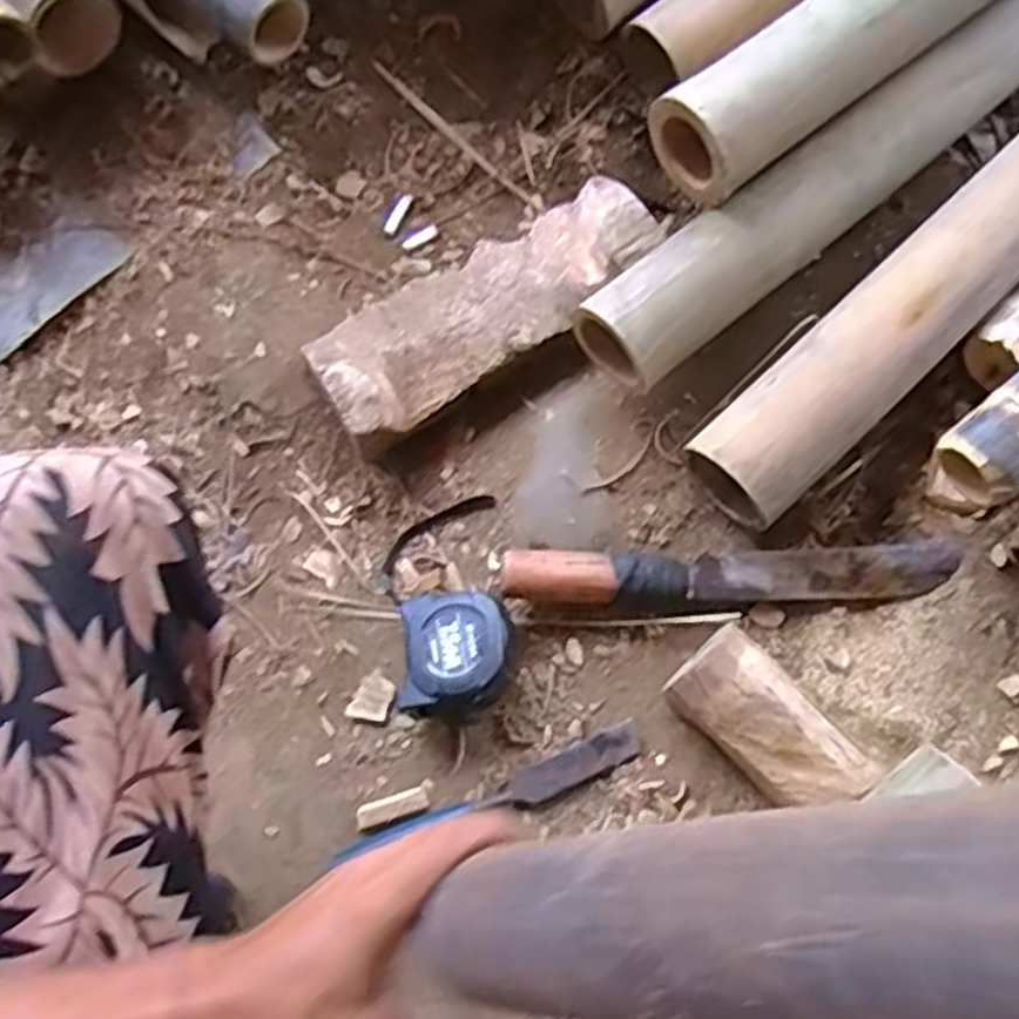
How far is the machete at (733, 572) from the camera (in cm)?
68.0
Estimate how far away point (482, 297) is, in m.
0.698
